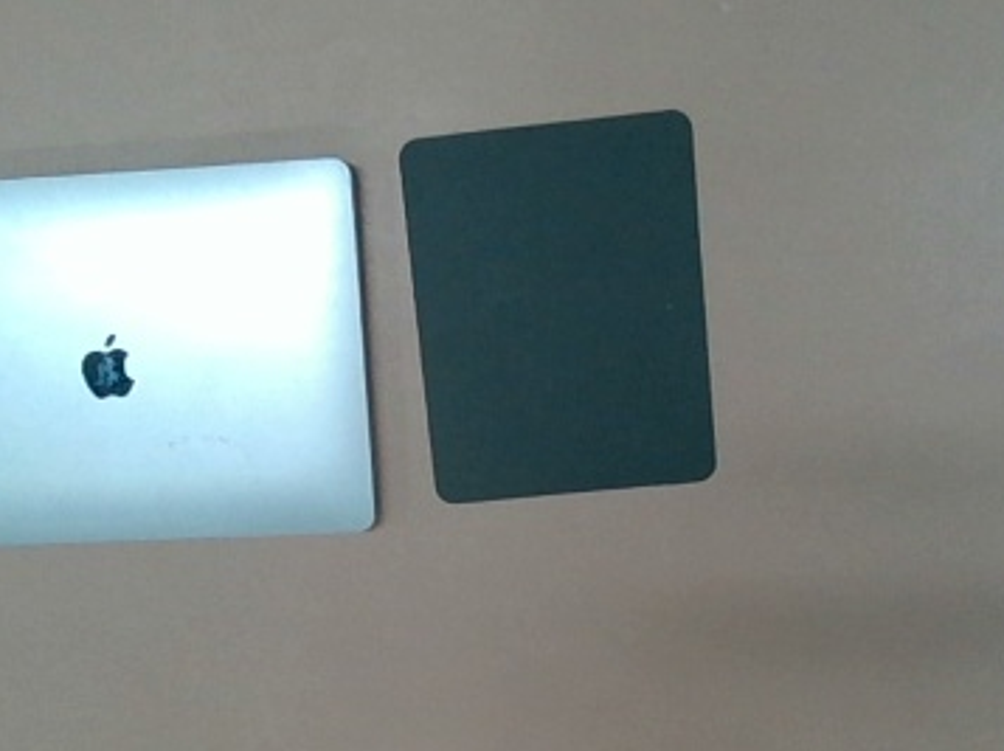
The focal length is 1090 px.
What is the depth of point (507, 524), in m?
0.645
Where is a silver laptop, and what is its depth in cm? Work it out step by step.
Location: (102, 352)
Edge pixels: (92, 177), (115, 539)
Apparent size = sqrt((115 - 92)**2 + (539 - 177)**2) = 363 px
Actual size ~ 21.0 cm
Depth = focal length * actual size / apparent size = 1090 * 21.0 / 363 = 63.1 cm
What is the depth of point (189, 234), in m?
0.617
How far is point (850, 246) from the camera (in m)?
0.611
